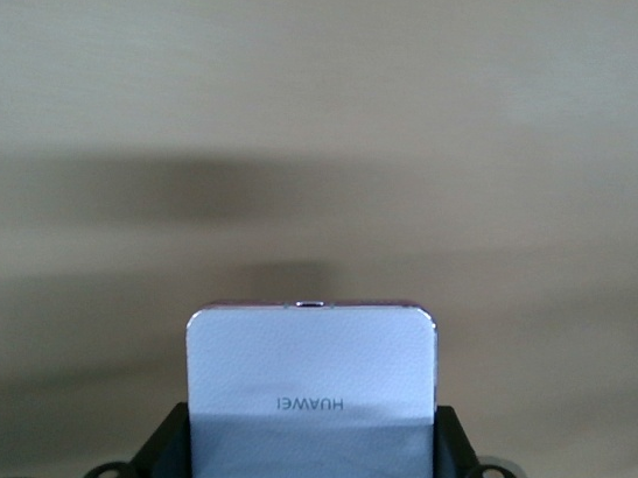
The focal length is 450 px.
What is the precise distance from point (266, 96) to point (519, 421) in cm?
28.0

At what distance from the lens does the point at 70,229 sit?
194 mm

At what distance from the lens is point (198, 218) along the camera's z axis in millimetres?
209

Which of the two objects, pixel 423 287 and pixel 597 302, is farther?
pixel 597 302

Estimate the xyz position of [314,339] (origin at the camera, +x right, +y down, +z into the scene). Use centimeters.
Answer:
(-0.1, 2.9, 13.1)

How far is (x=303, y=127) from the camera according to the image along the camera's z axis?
213 millimetres

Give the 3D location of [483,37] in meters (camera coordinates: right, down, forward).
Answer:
(0.085, -0.104, 0.230)

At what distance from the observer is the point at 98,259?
0.657ft

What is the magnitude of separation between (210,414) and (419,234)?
15.4 centimetres

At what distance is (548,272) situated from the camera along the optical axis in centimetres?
28.6

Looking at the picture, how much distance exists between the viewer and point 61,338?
0.669ft

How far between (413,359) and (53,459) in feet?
0.621

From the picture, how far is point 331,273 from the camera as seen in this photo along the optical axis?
23.7 cm

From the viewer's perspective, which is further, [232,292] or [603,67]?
[603,67]

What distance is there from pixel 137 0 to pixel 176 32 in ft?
0.056

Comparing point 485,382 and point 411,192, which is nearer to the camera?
point 411,192

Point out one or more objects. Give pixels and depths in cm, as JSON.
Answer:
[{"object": "small lilac phone", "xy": [312, 414], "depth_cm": 13.1}]

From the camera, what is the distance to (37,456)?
0.213 meters
